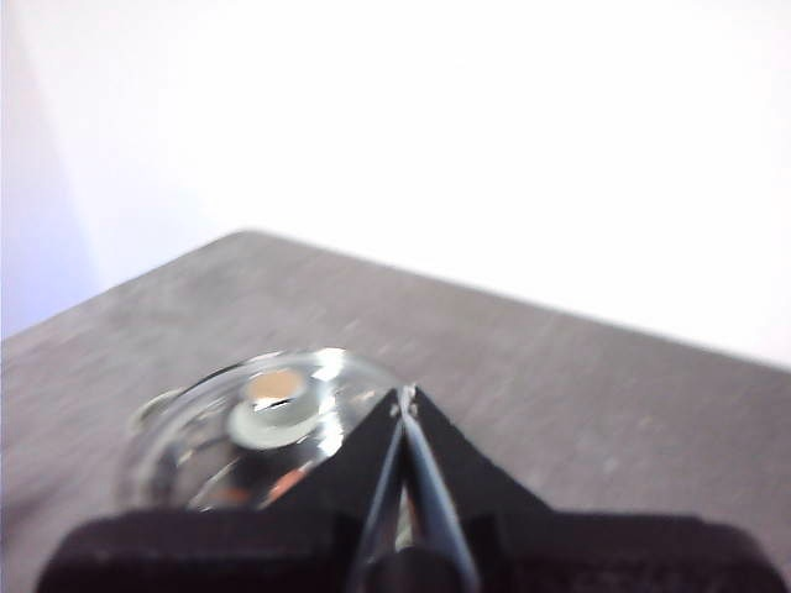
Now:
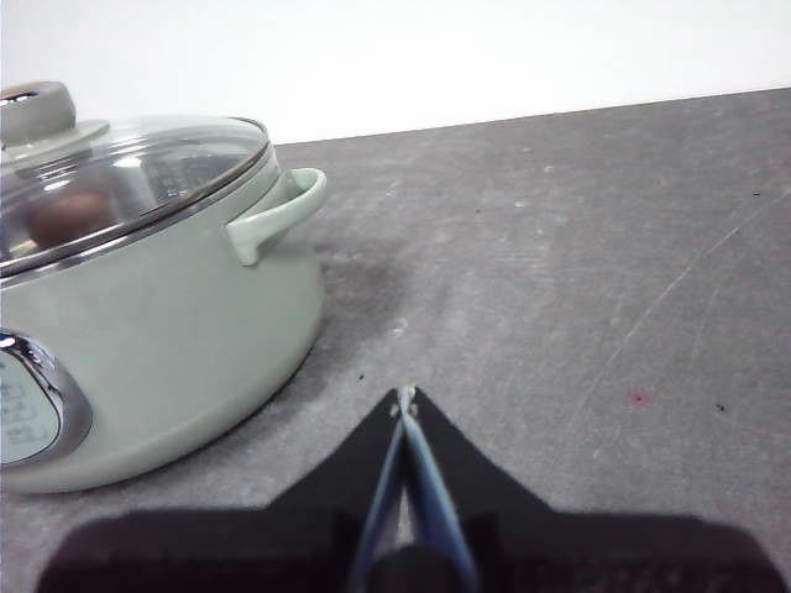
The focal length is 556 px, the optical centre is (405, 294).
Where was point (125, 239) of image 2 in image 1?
hidden
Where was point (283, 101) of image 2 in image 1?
[429, 237]
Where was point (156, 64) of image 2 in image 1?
[331, 174]
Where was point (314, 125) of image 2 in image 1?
[449, 263]
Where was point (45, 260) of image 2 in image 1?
hidden
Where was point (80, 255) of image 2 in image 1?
hidden
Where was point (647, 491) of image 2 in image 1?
out of view
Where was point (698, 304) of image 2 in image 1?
out of view
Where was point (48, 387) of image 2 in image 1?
out of view
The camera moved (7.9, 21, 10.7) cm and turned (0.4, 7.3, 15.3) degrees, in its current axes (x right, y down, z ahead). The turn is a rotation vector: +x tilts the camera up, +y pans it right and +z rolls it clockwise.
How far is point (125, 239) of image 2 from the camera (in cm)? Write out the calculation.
Same point in image 1: hidden, so can't triangulate
Depth by eye ≈ 24.2 cm
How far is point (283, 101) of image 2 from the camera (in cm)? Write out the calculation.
Same point in image 1: (429, 237)
Lens distortion: small
Corrected for the turn = (429, 237) rotated by (-0.4, -7.3, -15.3) degrees = (343, 246)
Shift in y = 246 − 101 = 145 px
Pixels from centre = 246 − 294 = -48 px
Depth = (focal length × move down − pixels from centre × move ahead) / shift = (556 × 21 − (-48) × 10.7) / 145 = (11676 − (-513.6)) / 145 = 12189.6 / 145 = 84.1 cm
